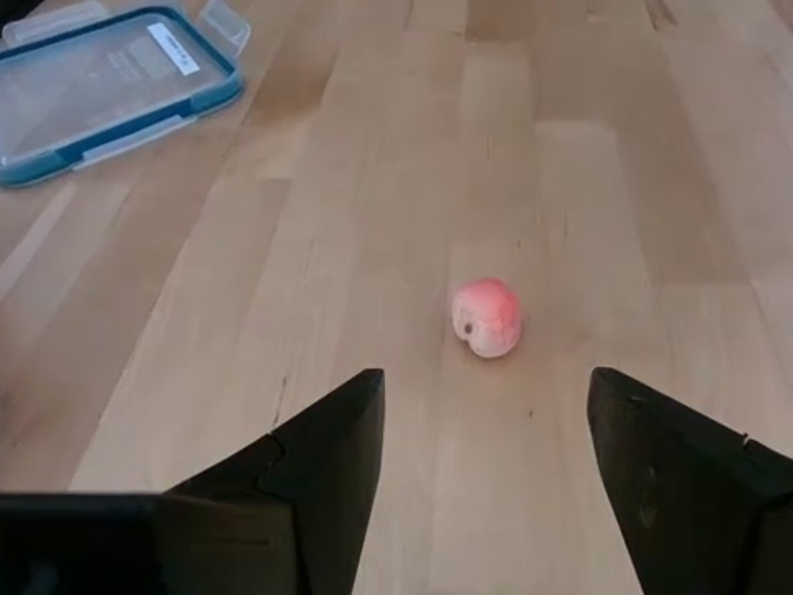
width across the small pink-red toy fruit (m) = 0.028
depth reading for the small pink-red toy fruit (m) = 0.215
